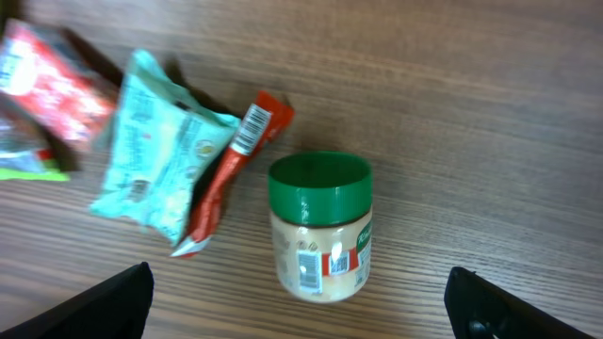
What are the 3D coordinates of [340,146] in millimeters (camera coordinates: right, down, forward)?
(31, -16, 222)

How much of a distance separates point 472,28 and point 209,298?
0.986ft

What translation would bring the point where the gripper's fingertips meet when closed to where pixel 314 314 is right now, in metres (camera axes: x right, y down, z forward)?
(0.015, 0.102, 0.190)

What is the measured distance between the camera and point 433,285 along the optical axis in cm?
26.2

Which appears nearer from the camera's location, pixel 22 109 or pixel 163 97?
pixel 163 97

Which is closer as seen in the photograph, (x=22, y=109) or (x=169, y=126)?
(x=169, y=126)

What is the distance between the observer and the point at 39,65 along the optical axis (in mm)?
185

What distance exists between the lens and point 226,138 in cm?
19.7

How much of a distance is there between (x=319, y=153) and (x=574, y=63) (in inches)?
6.69

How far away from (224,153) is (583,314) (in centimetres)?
33.0

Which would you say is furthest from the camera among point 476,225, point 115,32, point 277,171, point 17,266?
point 17,266

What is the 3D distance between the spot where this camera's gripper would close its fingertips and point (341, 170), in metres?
0.097

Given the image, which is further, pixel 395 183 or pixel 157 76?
pixel 395 183

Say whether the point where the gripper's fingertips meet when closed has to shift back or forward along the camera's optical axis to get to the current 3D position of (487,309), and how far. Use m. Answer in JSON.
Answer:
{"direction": "back", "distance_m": 0.021}

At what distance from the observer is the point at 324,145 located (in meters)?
0.223

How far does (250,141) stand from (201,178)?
0.051 metres

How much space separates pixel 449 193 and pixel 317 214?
0.121m

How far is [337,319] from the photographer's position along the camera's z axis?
0.285 m

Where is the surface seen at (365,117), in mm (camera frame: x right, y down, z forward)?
(47, -36, 213)

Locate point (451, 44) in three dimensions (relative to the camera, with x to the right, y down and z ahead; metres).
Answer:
(0.097, -0.079, 0.192)

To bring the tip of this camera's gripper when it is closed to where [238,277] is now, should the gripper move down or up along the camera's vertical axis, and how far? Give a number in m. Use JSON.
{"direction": "down", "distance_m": 0.063}

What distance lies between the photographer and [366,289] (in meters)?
0.269

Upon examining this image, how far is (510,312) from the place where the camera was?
0.066 m

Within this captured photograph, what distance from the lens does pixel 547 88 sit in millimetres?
197

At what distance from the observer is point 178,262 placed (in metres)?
0.274

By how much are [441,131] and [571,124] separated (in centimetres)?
8.5

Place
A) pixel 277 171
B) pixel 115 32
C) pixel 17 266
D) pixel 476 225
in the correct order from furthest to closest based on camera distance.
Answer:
pixel 17 266 > pixel 476 225 > pixel 115 32 > pixel 277 171
